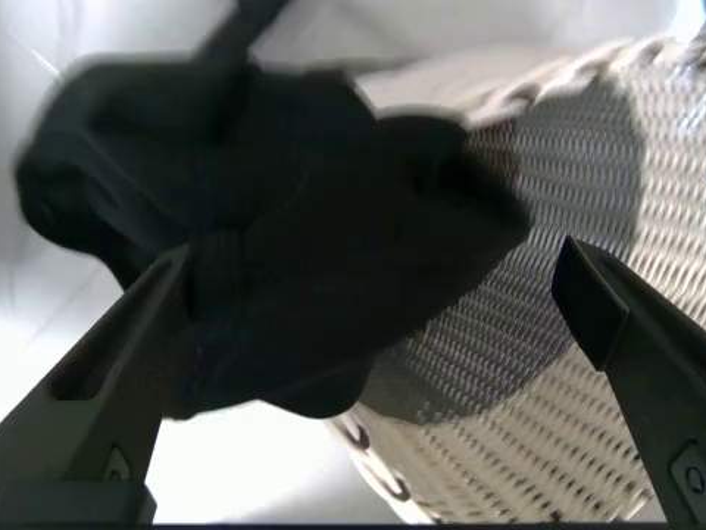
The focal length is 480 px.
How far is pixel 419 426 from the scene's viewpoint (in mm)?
417

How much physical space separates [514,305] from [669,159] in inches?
9.37

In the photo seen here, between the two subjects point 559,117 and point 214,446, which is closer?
point 559,117

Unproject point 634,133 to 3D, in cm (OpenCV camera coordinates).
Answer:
(26.8, -12.5, 45.4)

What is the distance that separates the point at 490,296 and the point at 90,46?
0.54 metres

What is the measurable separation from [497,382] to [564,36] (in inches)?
22.59

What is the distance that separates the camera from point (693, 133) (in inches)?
16.27

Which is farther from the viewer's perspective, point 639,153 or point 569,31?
point 569,31

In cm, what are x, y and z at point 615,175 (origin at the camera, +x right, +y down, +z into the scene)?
(28.2, -9.6, 51.3)

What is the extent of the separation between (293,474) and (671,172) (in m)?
0.73

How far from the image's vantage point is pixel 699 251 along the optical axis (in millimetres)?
498

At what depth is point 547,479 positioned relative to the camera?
0.38 metres

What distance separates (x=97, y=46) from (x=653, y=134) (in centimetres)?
54.0

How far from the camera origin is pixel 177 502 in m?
0.74

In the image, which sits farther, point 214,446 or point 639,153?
point 214,446

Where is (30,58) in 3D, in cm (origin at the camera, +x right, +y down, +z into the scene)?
(-30.6, -19.6, 43.9)

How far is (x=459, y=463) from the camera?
14.85 inches

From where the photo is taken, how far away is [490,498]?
34.7 cm

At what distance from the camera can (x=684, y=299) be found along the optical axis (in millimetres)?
515

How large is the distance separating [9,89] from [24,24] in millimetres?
61

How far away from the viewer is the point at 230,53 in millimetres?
517
